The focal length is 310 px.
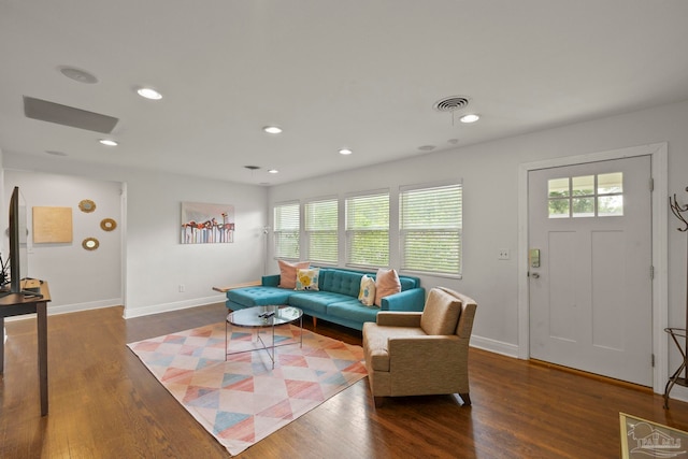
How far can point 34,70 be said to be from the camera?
6.61 feet

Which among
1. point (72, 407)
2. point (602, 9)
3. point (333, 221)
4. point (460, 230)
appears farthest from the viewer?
point (333, 221)

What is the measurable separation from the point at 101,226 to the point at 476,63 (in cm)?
660

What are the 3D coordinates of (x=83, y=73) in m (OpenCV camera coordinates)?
(-1.75, -1.04, 2.07)

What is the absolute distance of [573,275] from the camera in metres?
3.08

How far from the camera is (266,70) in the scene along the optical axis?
205 centimetres

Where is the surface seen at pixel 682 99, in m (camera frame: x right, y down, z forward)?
(2.77, -1.07, 2.53)

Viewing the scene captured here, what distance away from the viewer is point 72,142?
3.64 metres

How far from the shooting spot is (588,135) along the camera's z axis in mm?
3002

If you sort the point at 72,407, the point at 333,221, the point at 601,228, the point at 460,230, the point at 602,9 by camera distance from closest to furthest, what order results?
the point at 602,9 < the point at 72,407 < the point at 601,228 < the point at 460,230 < the point at 333,221

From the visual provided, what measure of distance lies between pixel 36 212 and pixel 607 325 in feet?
25.8

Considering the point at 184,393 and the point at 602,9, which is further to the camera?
the point at 184,393

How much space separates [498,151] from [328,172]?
274 centimetres

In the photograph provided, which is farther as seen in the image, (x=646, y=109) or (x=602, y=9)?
(x=646, y=109)

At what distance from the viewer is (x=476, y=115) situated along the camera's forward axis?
285cm

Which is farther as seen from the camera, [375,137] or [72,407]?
[375,137]

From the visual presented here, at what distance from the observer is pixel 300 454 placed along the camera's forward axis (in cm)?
192

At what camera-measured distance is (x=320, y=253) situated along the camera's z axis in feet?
18.9

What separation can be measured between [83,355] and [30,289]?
44.1 inches

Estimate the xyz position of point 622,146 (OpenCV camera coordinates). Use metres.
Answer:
(2.55, -0.76, 2.83)

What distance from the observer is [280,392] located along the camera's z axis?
263 cm

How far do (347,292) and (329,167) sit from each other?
2008mm

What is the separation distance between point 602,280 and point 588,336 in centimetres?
58
